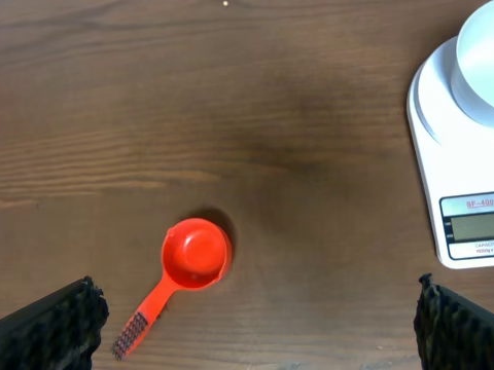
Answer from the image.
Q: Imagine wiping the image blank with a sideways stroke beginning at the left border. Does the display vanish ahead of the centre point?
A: no
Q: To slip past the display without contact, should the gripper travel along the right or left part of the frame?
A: left
